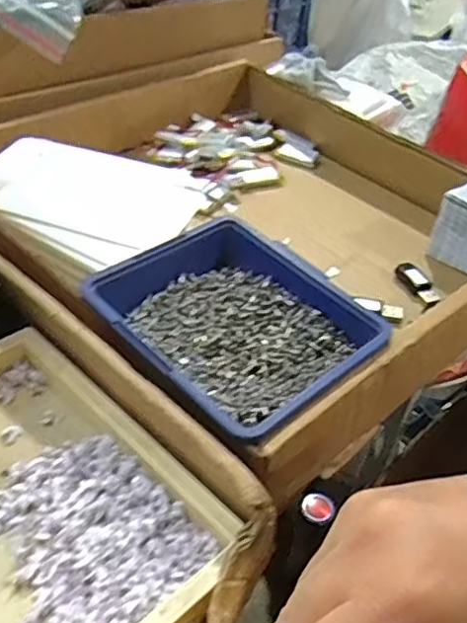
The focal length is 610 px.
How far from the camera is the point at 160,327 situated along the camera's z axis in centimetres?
35.8

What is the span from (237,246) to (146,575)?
0.213 metres

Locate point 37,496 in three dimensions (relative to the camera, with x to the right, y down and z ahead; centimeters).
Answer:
(-9.7, 9.1, 29.9)

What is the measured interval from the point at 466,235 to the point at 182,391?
28.9 centimetres

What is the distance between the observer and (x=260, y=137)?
2.057ft

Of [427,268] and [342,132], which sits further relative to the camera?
[342,132]

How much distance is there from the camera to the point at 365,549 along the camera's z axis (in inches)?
6.48

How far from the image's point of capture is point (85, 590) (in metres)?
0.263

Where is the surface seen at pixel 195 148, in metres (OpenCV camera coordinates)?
(-0.033, -0.145, 0.561)

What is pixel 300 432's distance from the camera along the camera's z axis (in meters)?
0.296

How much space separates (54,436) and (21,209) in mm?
217

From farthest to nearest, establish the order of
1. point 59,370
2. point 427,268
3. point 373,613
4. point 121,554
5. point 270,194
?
point 270,194 > point 427,268 > point 59,370 > point 121,554 > point 373,613

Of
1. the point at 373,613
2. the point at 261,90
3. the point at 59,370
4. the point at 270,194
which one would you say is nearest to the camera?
the point at 373,613

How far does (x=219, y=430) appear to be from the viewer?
285mm

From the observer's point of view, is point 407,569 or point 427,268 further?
point 427,268

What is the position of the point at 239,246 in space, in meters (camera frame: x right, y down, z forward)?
(0.004, -0.042, 0.402)

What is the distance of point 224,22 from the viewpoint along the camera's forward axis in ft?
2.154

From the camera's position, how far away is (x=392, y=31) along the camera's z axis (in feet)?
5.665

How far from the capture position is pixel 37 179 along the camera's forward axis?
0.485 m

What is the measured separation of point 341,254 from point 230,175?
0.432 feet

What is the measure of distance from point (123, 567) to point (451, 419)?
0.699 m

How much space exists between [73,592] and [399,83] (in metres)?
1.298

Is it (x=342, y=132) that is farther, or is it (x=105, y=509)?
(x=342, y=132)
